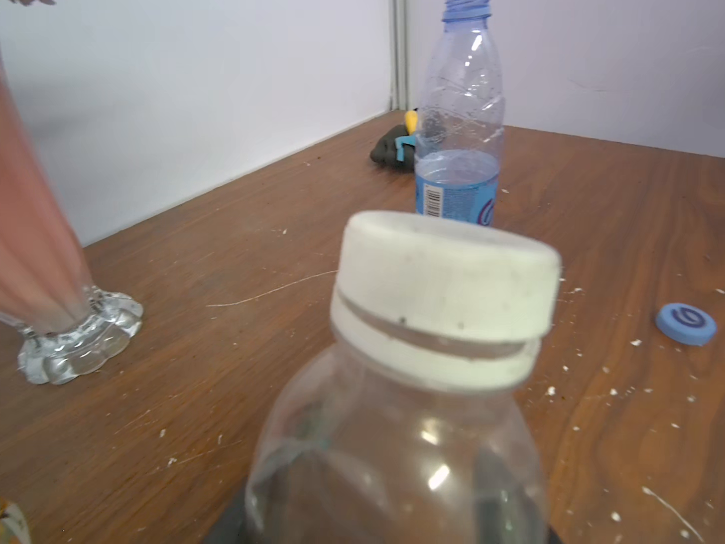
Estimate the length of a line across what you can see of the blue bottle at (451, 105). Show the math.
Real size ≈ 6.1 cm
Opposite edges: (421, 103), (504, 109)
Size in the image = √((504 - 421)² + (109 - 103)²) = 83 px
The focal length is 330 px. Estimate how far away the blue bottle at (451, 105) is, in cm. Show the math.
Depth = focal length · real size / size in the image = 330 · 6.1 / 83 = 24.3 cm
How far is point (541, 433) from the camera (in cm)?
20.4
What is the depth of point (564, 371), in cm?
23.4
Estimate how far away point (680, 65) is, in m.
0.446
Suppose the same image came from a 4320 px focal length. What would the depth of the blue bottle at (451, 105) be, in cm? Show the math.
Depth = focal length · real size / size in the image = 4320 · 6.1 / 83 = 317.5 cm
